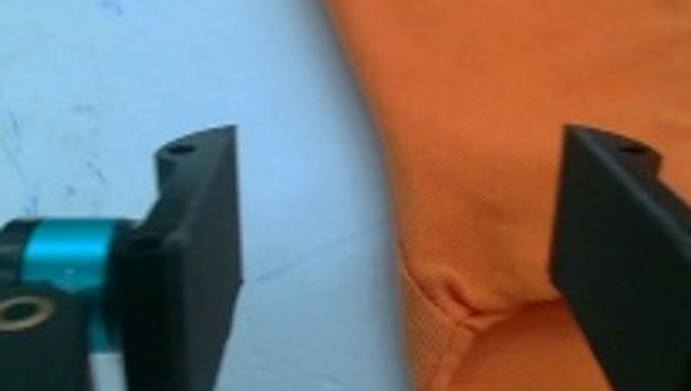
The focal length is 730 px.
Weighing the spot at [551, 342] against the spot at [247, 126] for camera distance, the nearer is the spot at [551, 342].
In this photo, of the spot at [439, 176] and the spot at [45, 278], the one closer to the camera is the spot at [45, 278].
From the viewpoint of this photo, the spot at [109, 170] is 0.17 meters away.
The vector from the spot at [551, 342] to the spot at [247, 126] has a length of 0.09 meters.
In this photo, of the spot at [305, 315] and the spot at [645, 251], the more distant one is the spot at [305, 315].
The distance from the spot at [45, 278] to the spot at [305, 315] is 0.08 meters.
